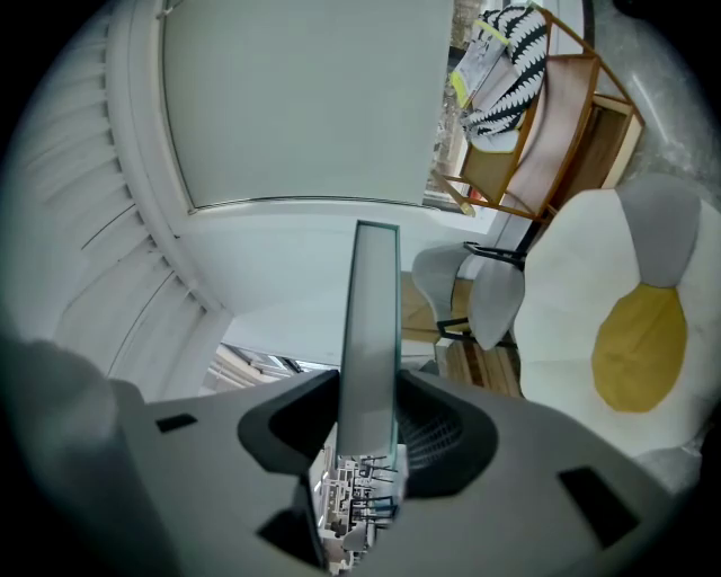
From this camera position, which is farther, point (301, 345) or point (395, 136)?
point (301, 345)

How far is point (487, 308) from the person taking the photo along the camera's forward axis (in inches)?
28.87

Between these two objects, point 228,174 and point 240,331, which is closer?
point 228,174

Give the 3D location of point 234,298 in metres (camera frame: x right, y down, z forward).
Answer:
(-1.363, 0.098, 1.489)

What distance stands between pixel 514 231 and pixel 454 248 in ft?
1.484

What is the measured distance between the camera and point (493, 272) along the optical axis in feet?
2.300

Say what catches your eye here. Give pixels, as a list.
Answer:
- book (368, 328)

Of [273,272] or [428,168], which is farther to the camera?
[273,272]

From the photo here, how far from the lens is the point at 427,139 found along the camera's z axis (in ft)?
2.200

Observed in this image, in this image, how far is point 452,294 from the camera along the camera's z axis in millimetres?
974

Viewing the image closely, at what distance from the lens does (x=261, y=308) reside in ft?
5.133

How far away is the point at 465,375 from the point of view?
115.4 centimetres

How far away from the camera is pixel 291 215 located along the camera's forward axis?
85.9 cm

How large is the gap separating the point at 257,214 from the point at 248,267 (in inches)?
19.88

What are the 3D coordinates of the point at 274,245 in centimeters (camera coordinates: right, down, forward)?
(-60.5, -28.6, 101.0)

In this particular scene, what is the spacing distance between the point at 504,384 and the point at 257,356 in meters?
5.307

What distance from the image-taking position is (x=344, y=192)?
3.048ft

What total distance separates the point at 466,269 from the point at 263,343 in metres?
2.734
